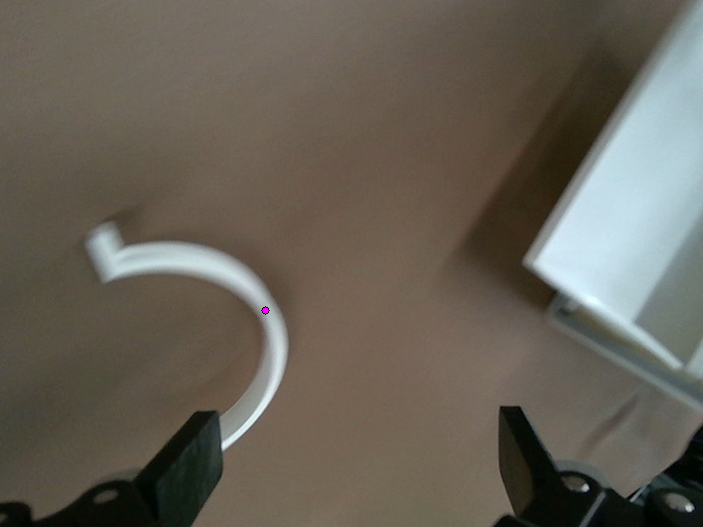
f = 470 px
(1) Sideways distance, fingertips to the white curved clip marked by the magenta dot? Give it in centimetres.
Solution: 8.0 centimetres left
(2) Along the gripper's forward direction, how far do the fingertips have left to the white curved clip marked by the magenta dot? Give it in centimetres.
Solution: ~16.9 centimetres
